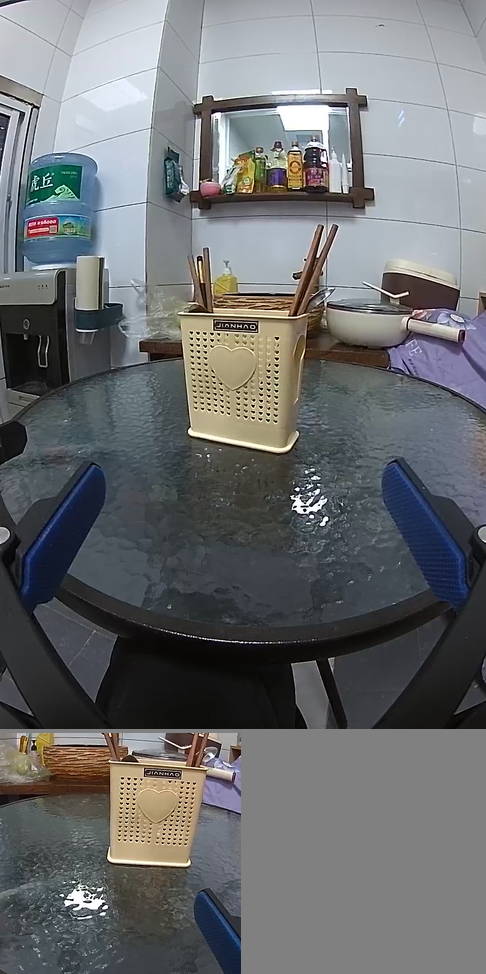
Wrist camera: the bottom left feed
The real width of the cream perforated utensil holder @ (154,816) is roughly 0.130 metres.
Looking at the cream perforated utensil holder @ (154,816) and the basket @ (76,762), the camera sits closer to the cream perforated utensil holder.
